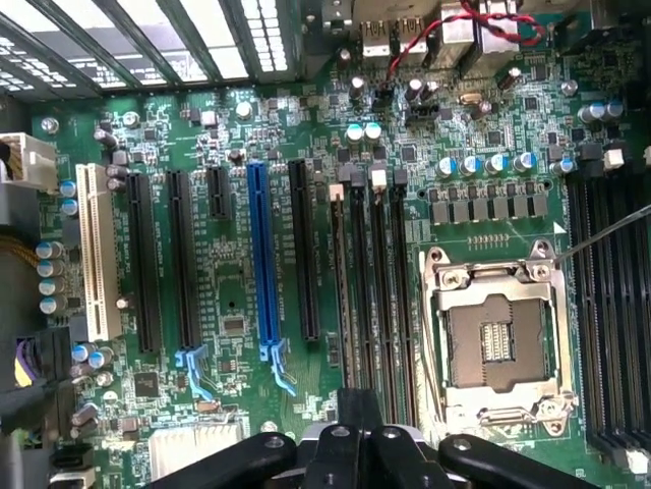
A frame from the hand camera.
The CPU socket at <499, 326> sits 20.5 centimeters from the camera.
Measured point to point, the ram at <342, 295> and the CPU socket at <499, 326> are 8.3 centimeters apart.
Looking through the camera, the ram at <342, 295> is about 20.5 centimeters away.
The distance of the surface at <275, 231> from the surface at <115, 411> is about 12.4 centimeters.
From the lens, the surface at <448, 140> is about 20.7 centimeters away.
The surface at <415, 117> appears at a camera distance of 20.0 centimeters.
